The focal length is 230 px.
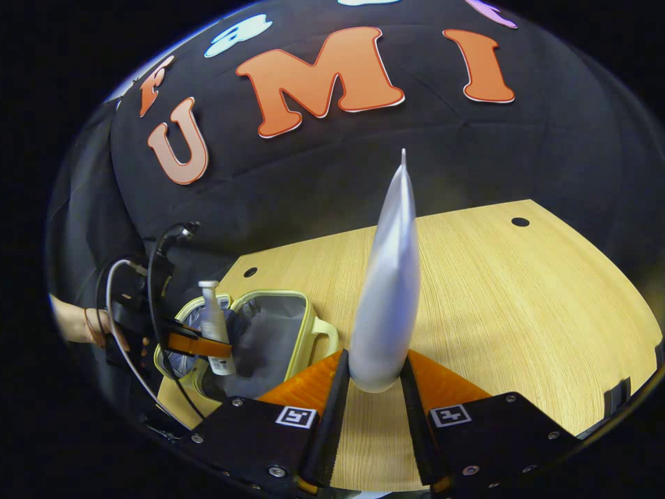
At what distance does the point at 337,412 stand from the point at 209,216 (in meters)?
0.778

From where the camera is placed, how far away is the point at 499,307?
292 mm

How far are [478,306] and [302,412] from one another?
36.7 cm

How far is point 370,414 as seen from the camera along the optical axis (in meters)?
0.232

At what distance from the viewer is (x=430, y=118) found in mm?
410

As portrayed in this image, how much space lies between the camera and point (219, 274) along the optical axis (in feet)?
2.948

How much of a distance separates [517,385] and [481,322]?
14.5 cm

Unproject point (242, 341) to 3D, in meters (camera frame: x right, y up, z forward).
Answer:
(-0.213, -0.228, 0.435)

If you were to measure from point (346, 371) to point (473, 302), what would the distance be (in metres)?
0.325

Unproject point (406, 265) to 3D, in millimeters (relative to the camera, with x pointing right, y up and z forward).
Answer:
(29, -7, 84)

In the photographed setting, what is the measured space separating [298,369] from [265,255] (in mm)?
546

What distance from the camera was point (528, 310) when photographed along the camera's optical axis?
25.5 cm

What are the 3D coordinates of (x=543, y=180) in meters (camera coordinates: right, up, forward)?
(0.654, 0.266, 0.433)

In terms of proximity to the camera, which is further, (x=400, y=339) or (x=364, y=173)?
(x=364, y=173)

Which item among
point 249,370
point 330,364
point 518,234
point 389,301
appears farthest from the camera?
point 518,234

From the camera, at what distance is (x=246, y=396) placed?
309 millimetres

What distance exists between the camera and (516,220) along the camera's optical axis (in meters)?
0.455

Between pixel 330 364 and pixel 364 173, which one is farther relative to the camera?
pixel 364 173

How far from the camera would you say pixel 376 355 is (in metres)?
0.100

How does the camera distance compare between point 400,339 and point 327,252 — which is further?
point 327,252

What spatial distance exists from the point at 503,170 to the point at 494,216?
0.165 m

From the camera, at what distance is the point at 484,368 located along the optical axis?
222 mm

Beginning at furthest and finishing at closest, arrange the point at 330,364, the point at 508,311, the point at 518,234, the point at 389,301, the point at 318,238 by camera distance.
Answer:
the point at 318,238 > the point at 518,234 > the point at 508,311 > the point at 330,364 > the point at 389,301
